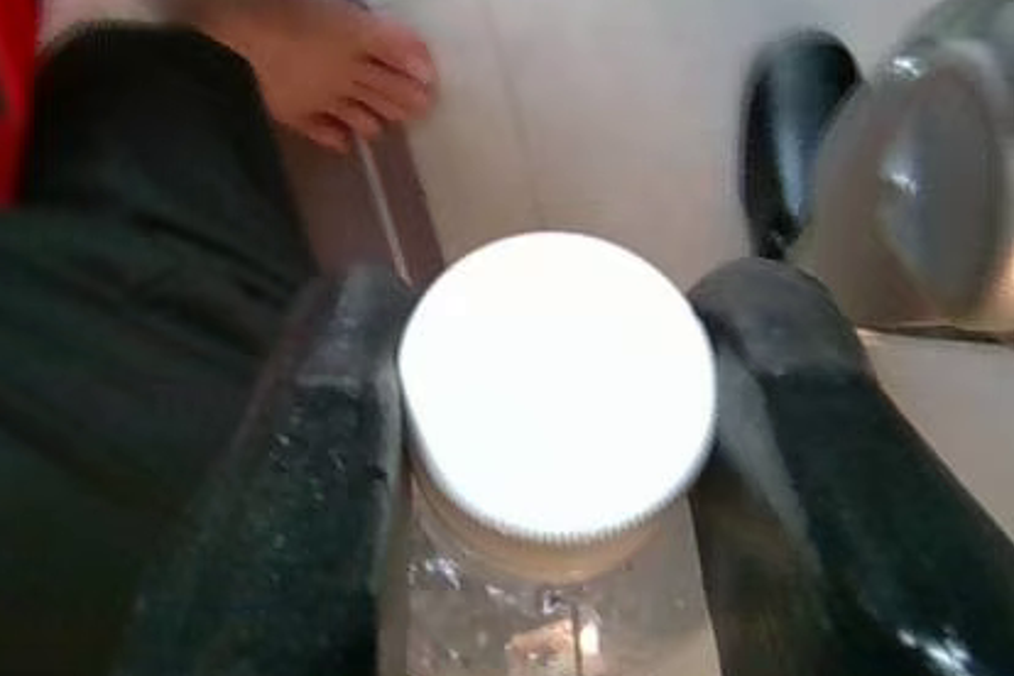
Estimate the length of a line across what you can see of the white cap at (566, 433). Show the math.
Physical size ≈ 2.7 cm
Opposite edges: (534, 234), (585, 543)
Size in pixels = √((585 - 534)² + (543 - 234)²) = 313 px
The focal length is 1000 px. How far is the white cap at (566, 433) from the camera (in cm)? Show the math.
Distance = focal length × physical size / size in pixels = 1000 × 2.7 / 313 = 8.6 cm
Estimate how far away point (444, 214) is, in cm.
66.3
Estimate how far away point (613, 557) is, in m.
0.082
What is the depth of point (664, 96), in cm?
62.1
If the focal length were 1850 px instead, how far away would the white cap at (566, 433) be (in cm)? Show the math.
Distance = focal length × physical size / size in pixels = 1850 × 2.7 / 313 = 16.0 cm
